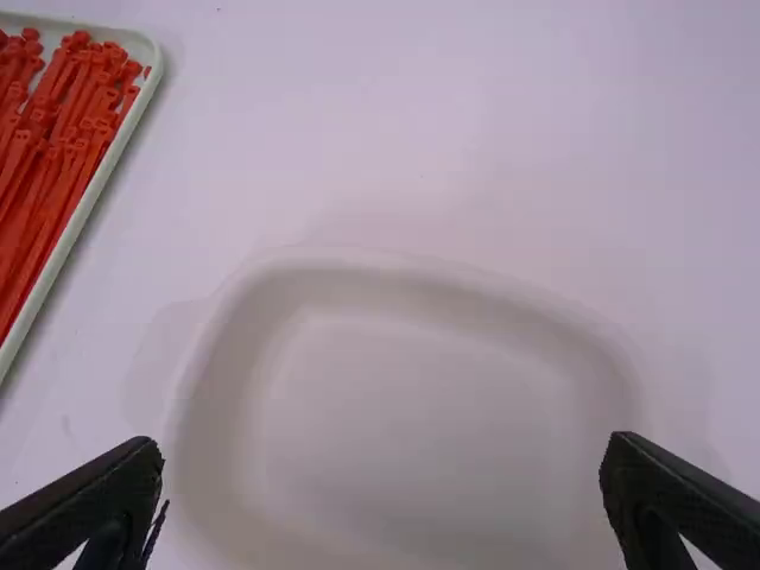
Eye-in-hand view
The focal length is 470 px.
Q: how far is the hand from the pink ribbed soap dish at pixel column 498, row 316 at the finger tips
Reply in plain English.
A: The camera can't see the pink ribbed soap dish from here.
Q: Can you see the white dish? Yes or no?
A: yes
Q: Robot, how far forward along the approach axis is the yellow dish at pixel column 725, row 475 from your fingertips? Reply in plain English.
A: I don't see the yellow dish anywhere in the frame.
